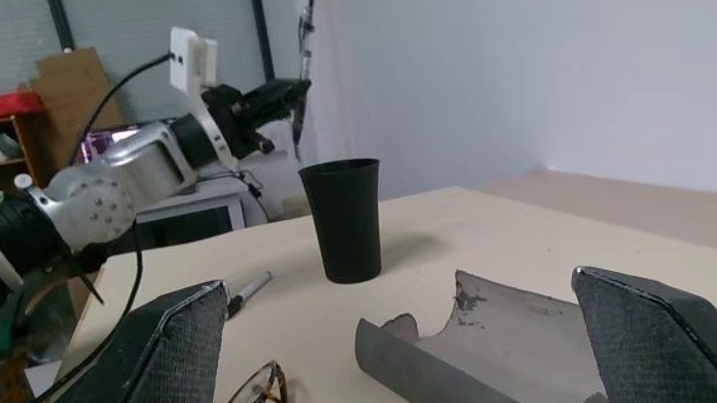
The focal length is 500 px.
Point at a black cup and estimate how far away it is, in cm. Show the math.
Pixel: (353, 237)
Edge pixels: (314, 222), (378, 220)
Apparent size = sqrt((378 - 314)^2 + (222 - 220)^2) = 64 px
True size ≈ 6.4 cm
Distance = focal length * true size / apparent size = 500 * 6.4 / 64 = 50.0 cm
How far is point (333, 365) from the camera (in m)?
0.356
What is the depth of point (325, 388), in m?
0.331
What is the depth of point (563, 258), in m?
0.490
